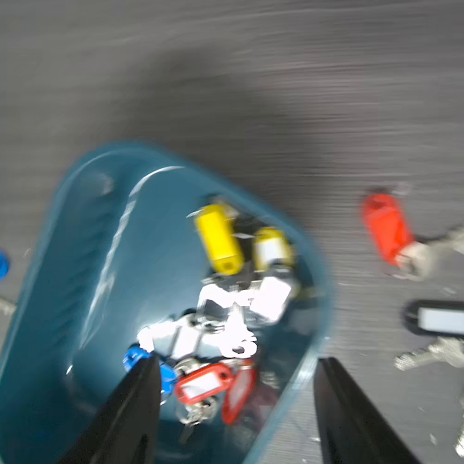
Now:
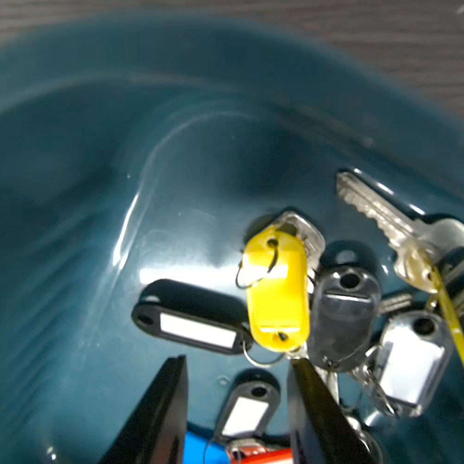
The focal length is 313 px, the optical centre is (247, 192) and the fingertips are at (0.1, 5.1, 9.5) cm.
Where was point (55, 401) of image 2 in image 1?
[81, 339]
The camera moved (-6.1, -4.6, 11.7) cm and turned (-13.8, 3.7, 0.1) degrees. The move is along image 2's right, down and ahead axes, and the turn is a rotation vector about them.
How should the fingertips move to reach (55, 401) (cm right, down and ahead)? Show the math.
Match in image 1: (81, 339)
Lens distortion: small
Without the rotation = (81, 339) rotated by (13.8, -3.7, -0.1) degrees = (69, 259)
Parallax in y = 259 − 401 = -142 px
Pixels from centre = 259 − 192 = 67 px
Depth = (focal length × move down − pixels from centre × move ahead) / parallax = (313 × (-4.6) − 67 × 11.7) / (-142) = (-1439.8 − 783.9) / (-142) = -2223.7 / (-142) = 15.7 cm
Right of the camera ≈ -9.7 cm
Down from the camera ≈ 9.8 cm
From the fingertips = (right, down, depth) − fingertips = (-9.7, 9.8, 15.7) − (0.1, 5.1, 9.5) = (-9.8, 4.7, 6.2) cm
If I closed now, would that point be between the fingertips? no
